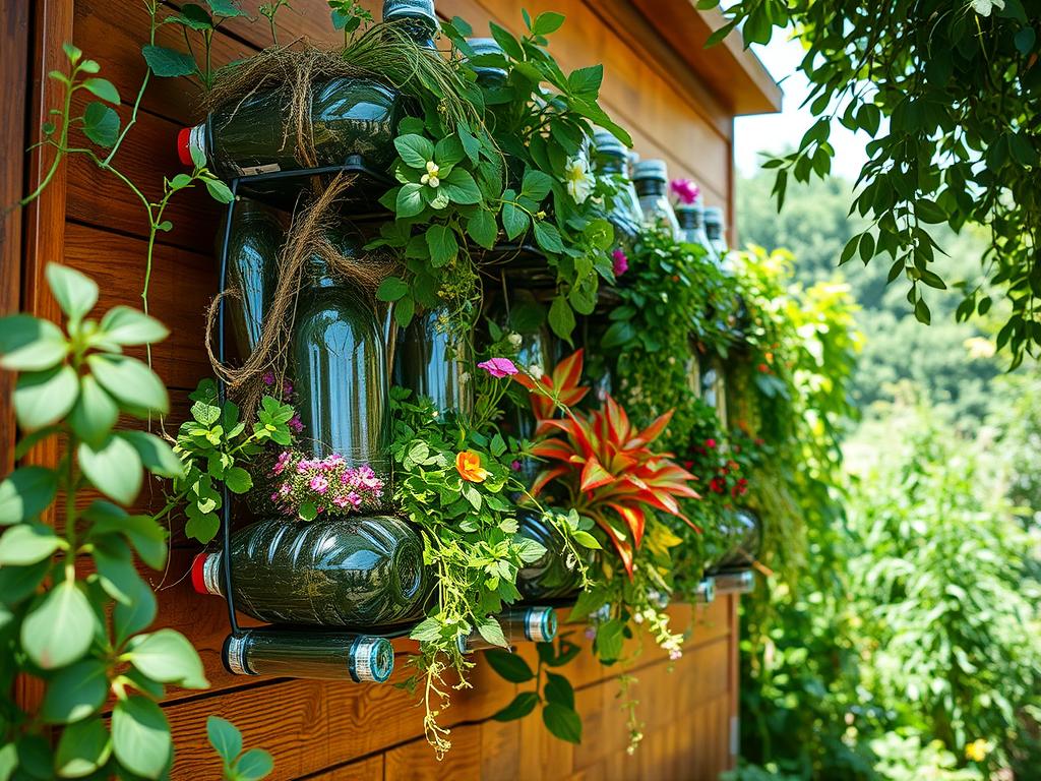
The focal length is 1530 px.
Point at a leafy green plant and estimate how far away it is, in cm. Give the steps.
Location: (222, 454)
Edge pixels: (184, 531), (265, 396)
Span in pixels = sqrt((265 - 184)^2 + (531 - 396)^2) = 157 px
True span ≈ 17.2 cm
Depth = focal length * true span / span in pixels = 1530 * 17.2 / 157 = 167.6 cm
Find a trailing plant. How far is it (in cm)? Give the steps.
Location: (464, 537)
Edge pixels: (447, 746), (488, 369)
Span in pixels = sqrt((488 - 447)^2 + (746 - 369)^2) = 379 px
True span ≈ 43.5 cm
Depth = focal length * true span / span in pixels = 1530 * 43.5 / 379 = 175.6 cm
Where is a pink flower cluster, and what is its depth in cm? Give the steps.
Location: (322, 484)
Edge pixels: (271, 478), (382, 490)
Span in pixels = sqrt((382 - 271)^2 + (490 - 478)^2) = 112 px
True span ≈ 12.2 cm
Depth = focal length * true span / span in pixels = 1530 * 12.2 / 112 = 166.7 cm
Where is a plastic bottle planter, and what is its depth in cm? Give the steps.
Location: (343, 369)
Edge pixels: (330, 237), (384, 495)
Span in pixels = sqrt((384 - 330)^2 + (495 - 237)^2) = 264 px
True span ≈ 29.6 cm
Depth = focal length * true span / span in pixels = 1530 * 29.6 / 264 = 171.5 cm
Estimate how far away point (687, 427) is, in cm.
246.7
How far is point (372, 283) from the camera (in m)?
1.758
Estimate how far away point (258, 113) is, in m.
1.704
